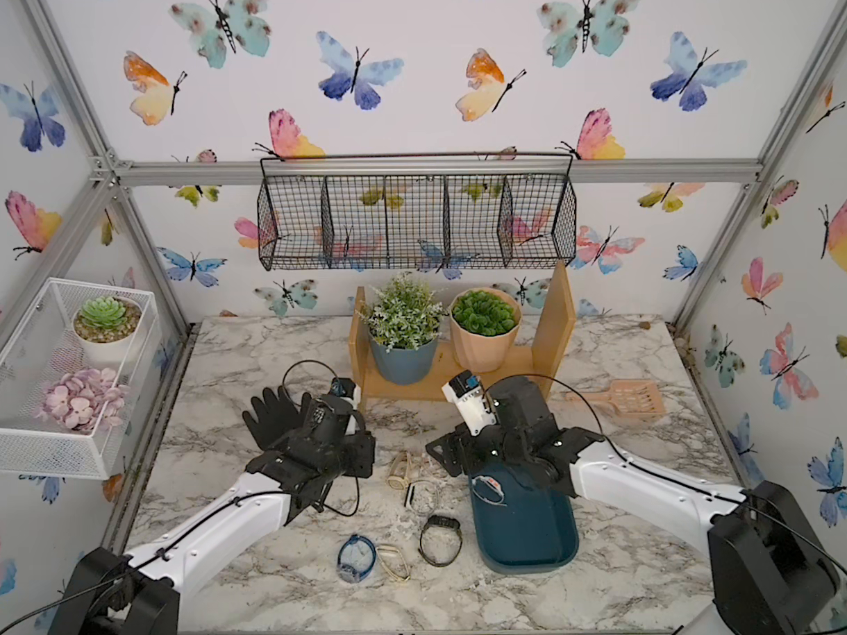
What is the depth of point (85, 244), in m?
0.852
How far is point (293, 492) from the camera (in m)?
0.599
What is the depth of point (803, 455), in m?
0.876
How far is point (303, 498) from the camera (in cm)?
61.5
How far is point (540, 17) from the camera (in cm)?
79.0
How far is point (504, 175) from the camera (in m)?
0.937
